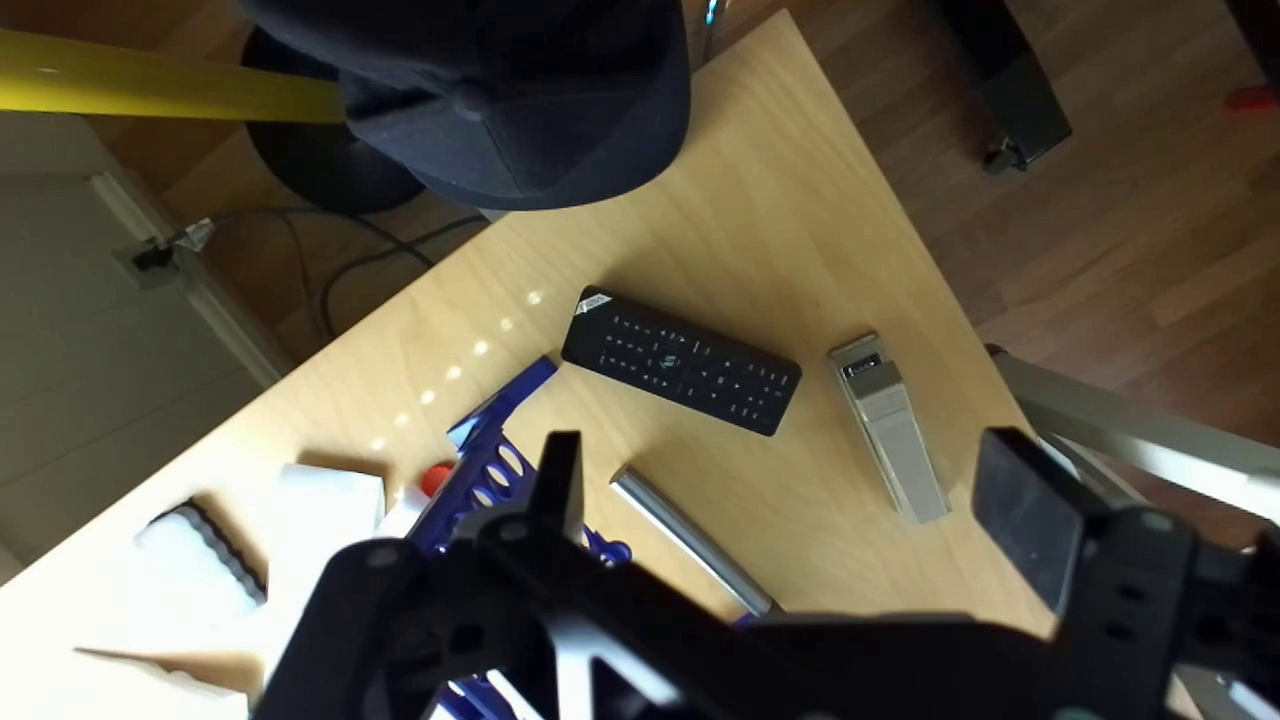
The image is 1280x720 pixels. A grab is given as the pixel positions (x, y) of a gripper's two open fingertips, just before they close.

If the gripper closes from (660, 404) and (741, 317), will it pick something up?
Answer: Yes

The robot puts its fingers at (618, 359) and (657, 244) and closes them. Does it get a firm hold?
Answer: No

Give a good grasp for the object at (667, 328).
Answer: [[670, 412], [690, 296]]

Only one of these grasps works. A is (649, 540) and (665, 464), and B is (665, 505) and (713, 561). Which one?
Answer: A

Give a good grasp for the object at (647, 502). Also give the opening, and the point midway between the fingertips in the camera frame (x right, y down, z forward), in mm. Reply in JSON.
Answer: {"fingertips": [[680, 554], [713, 524]], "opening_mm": 37, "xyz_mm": [41, 134, 560]}

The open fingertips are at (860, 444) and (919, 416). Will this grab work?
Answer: Yes

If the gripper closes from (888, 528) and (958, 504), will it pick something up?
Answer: No

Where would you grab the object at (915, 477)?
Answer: [[857, 454], [930, 426]]

